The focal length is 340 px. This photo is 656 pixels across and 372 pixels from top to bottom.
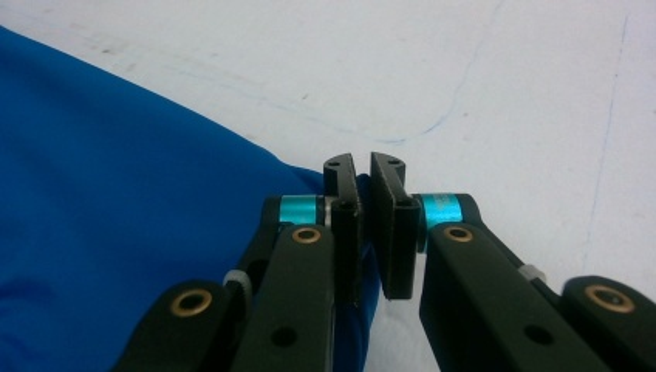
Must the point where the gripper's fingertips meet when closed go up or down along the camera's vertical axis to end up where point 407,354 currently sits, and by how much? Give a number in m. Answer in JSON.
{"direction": "down", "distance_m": 0.053}

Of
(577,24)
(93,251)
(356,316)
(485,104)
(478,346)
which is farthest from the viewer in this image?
(577,24)

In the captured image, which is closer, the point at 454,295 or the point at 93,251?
the point at 454,295

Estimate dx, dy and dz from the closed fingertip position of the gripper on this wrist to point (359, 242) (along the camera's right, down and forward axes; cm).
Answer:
(-0.1, 0.8, -2.8)

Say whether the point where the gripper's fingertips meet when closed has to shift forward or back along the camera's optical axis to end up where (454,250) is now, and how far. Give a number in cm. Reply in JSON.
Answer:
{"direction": "back", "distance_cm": 4.5}

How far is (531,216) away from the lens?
141 millimetres

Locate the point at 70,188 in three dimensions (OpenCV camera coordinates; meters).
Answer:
(-0.126, 0.001, 0.164)

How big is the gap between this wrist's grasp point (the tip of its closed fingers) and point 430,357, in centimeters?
6.0

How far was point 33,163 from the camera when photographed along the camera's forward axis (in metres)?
0.174

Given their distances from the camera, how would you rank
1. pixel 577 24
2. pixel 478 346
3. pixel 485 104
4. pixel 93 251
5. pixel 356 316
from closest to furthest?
pixel 478 346 → pixel 356 316 → pixel 93 251 → pixel 485 104 → pixel 577 24

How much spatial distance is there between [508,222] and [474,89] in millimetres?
80

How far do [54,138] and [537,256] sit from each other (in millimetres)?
243

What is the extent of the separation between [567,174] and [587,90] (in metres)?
0.059

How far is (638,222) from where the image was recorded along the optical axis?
0.135m

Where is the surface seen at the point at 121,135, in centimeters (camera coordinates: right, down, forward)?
(-10.8, -2.6, 17.5)

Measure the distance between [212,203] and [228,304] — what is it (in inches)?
3.87

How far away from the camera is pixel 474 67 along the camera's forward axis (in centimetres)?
19.1

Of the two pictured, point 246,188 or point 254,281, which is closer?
point 254,281

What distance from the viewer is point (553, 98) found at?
174 mm

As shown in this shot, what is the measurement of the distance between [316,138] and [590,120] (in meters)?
0.135

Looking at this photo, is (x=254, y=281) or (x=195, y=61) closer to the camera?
(x=254, y=281)

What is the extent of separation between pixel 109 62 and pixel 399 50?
0.192m

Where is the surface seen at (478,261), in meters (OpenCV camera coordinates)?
(0.029, 0.014, 0.064)

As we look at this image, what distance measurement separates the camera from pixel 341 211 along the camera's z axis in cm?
8.3

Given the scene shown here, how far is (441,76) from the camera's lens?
0.621 ft

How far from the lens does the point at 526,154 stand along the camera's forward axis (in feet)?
0.515

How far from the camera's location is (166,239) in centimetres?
13.8
